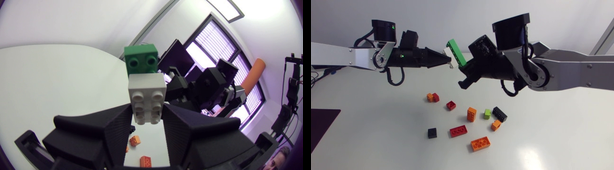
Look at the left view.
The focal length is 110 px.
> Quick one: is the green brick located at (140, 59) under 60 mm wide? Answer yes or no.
Yes
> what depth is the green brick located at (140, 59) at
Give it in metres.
About 0.09 m
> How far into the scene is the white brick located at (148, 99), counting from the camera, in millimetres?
About 95 mm
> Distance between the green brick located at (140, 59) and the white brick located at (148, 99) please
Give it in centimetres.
About 4 cm
